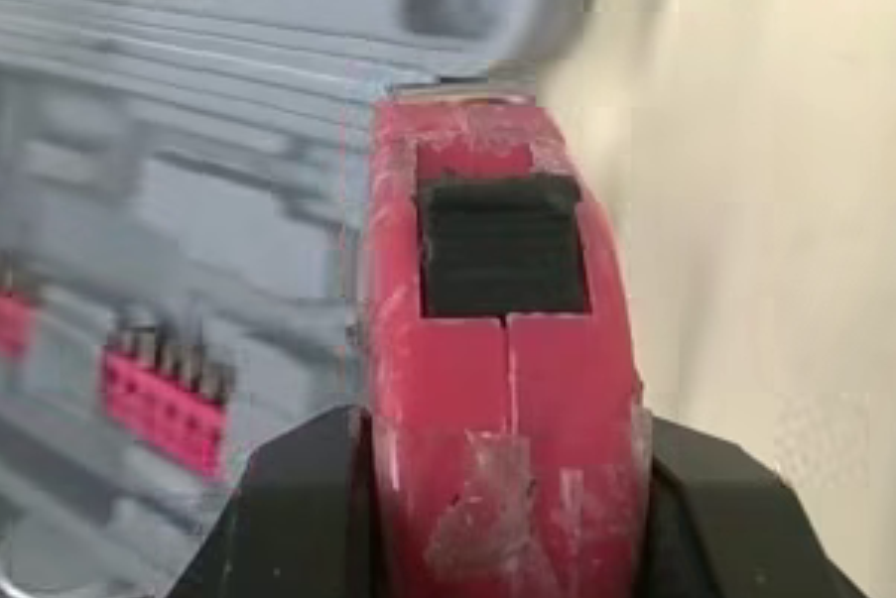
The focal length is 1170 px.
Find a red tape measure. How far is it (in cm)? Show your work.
Location: (501, 498)
Endpoints: (375, 476), (646, 471)
Span in the image = sqrt((646 - 375)^2 + (476 - 471)^2) = 271 px
Physical span ≈ 1.7 cm
Distance from the camera = focal length * physical span / span in the image = 1170 * 1.7 / 271 = 7.3 cm
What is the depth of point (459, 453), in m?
0.072
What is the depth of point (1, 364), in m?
0.330
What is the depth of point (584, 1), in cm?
19.6
